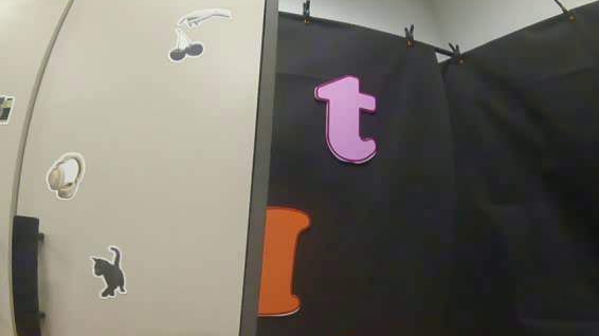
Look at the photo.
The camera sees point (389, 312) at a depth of 92.0 centimeters.
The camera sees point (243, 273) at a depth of 36.0 centimeters.
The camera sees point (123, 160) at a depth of 34.0 centimeters.
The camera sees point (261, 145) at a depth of 39.5 centimeters.
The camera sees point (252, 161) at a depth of 38.7 centimeters.
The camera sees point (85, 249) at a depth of 30.6 centimeters.
